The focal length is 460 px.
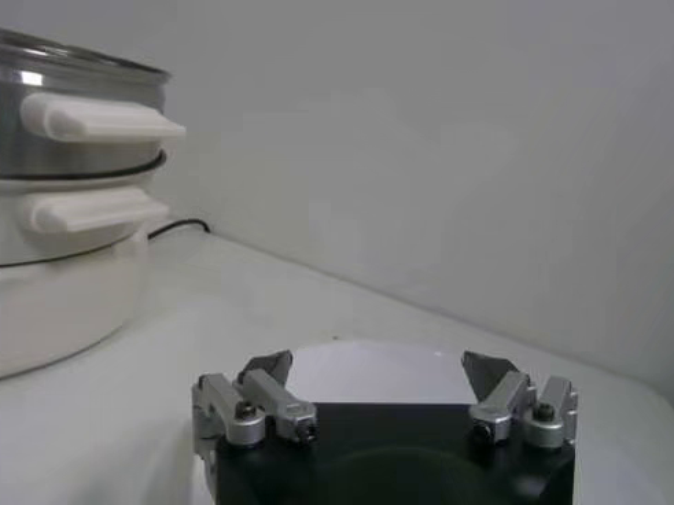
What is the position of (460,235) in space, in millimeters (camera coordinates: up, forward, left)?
(21, 550, -151)

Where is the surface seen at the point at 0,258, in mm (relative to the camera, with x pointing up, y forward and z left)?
(-4, 287, 206)

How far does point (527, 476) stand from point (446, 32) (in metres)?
0.491

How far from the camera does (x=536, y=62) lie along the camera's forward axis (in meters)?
0.475

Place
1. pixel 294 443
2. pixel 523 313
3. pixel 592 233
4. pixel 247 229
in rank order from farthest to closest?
pixel 247 229, pixel 523 313, pixel 592 233, pixel 294 443

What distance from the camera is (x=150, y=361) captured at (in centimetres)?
37.6

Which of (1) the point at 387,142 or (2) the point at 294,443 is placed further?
(1) the point at 387,142

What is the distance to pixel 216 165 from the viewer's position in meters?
0.663

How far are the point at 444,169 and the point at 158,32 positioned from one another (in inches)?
17.57

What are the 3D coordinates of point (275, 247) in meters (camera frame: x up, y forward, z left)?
(0.007, 0.657, 0.087)

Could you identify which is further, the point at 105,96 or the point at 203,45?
the point at 203,45

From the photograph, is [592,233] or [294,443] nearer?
[294,443]

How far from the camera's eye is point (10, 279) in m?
0.294

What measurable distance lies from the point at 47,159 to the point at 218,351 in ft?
0.667

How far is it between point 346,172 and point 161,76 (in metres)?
0.283

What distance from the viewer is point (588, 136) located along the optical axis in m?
0.471

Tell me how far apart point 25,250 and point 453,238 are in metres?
0.428

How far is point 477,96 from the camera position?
0.506m

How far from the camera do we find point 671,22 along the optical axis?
1.385 ft

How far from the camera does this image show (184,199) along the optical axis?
2.293 feet

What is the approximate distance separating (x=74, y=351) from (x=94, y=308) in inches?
1.45

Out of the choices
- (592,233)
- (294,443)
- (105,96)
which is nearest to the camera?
(294,443)

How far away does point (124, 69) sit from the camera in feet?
1.004
